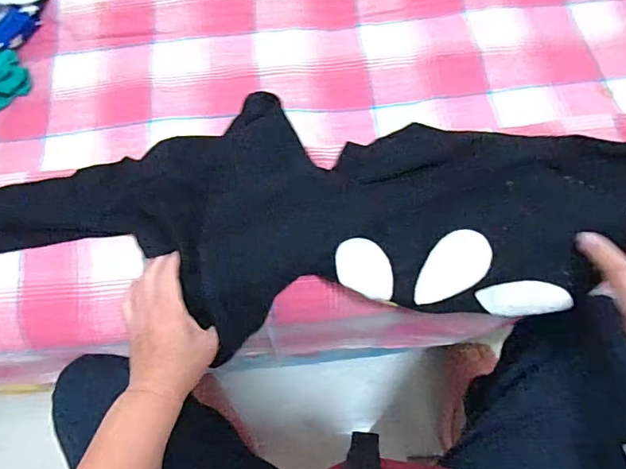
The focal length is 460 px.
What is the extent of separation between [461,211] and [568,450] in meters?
0.266

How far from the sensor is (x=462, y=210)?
50.2cm

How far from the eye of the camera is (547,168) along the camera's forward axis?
489 mm

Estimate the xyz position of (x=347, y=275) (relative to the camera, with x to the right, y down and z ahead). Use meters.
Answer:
(0.034, 0.041, 0.468)

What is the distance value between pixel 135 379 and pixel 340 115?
0.386 metres

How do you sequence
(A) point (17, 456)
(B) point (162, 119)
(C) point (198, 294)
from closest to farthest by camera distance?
(C) point (198, 294), (B) point (162, 119), (A) point (17, 456)

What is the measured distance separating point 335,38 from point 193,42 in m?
0.196

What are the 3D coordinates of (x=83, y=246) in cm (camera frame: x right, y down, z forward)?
(-26.4, 1.4, 51.1)

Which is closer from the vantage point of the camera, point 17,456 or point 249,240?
point 249,240

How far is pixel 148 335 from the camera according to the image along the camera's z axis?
0.427 metres

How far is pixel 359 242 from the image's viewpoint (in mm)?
484

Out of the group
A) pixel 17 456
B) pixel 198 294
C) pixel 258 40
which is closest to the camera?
pixel 198 294

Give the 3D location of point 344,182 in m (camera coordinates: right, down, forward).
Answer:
(0.035, -0.060, 0.529)

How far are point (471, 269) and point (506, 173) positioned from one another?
110 mm

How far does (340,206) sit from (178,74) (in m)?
0.292

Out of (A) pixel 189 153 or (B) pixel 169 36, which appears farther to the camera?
(B) pixel 169 36

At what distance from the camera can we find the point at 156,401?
39.1 cm

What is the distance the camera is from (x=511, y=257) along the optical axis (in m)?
0.477

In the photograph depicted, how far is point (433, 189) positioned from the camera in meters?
0.516

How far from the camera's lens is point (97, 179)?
1.741 ft

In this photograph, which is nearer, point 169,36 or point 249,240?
point 249,240

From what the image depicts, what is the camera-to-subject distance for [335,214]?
20.38 inches

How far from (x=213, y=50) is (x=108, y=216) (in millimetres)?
277
